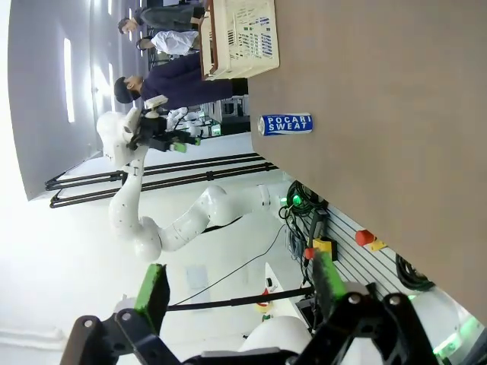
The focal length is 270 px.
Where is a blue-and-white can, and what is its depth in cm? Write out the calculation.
Location: (286, 124)
Edges: (284, 114), (286, 133)
Size in pixels = sqrt((286 - 284)^2 + (133 - 114)^2) = 19 px
Real size ≈ 4.8 cm
Depth = focal length * real size / size in pixels = 270 * 4.8 / 19 = 68.2 cm
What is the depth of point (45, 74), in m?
2.161
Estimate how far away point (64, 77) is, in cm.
258.9
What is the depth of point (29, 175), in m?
1.914
